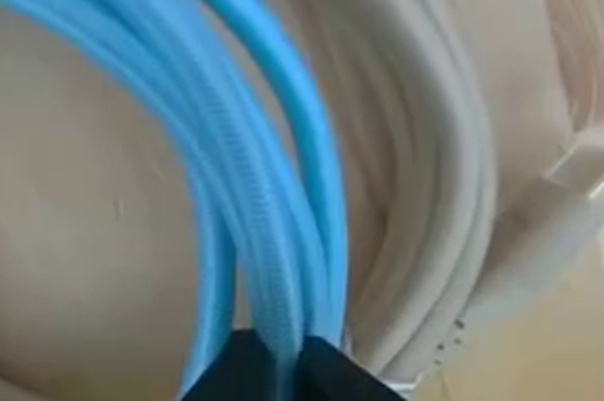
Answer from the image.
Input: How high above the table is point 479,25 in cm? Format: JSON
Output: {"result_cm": 0.0}
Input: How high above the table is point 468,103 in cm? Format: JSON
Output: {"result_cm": 1.5}
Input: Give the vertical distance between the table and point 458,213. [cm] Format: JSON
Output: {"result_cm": 1.9}
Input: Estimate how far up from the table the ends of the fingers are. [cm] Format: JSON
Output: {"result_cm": 4.5}
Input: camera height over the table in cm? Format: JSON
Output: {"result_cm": 13.8}
